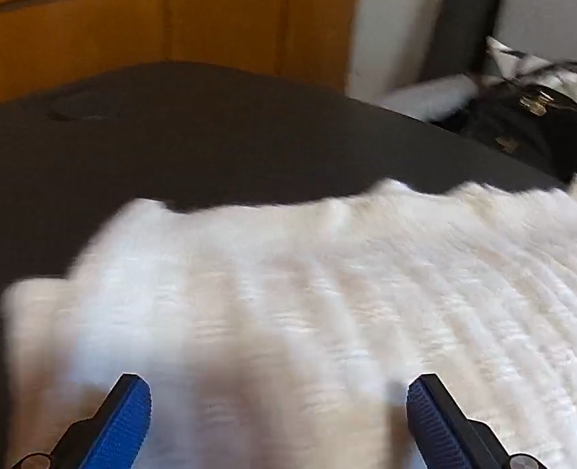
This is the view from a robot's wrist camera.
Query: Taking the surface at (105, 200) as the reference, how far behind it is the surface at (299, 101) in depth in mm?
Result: 231 millimeters
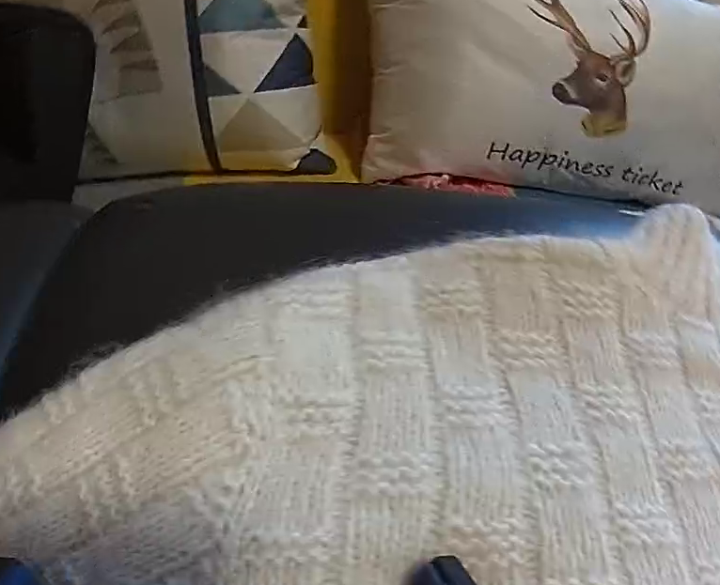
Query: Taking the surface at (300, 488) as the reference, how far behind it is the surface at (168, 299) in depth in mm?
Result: 73 millimeters
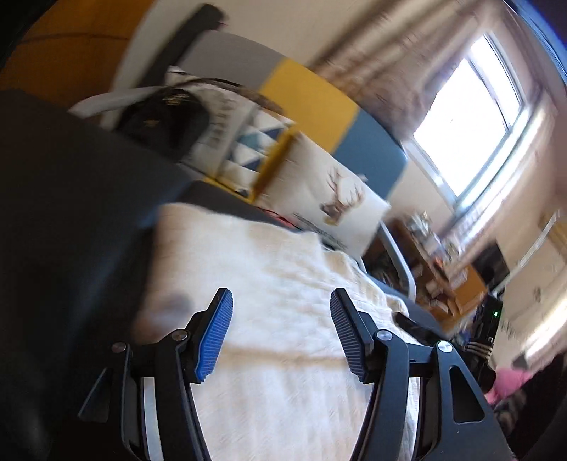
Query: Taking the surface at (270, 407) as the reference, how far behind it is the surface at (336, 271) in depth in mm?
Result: 213 millimeters
